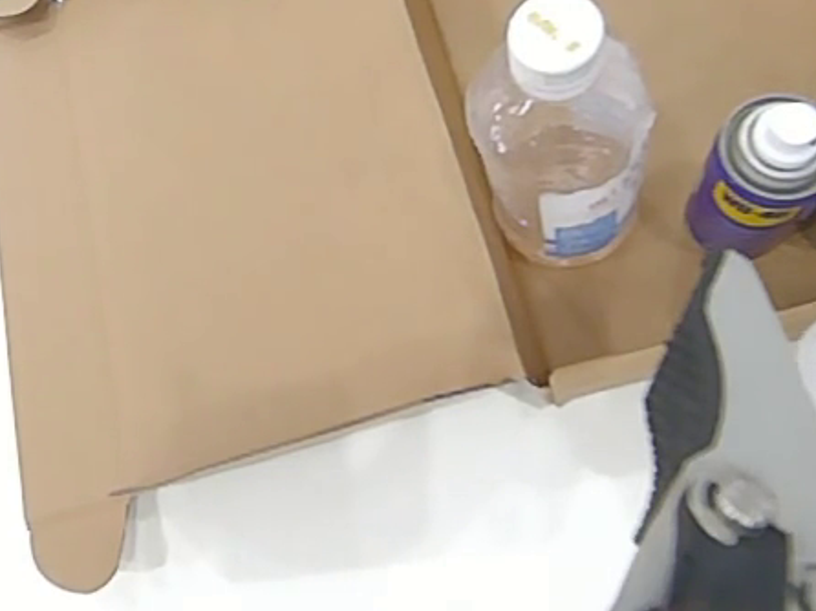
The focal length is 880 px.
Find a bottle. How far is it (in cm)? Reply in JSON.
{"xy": [557, 112], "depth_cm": 29.6}
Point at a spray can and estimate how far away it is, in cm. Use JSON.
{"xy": [776, 152], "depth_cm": 31.9}
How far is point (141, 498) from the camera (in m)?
0.46
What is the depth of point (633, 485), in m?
0.40
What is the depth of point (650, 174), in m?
0.43
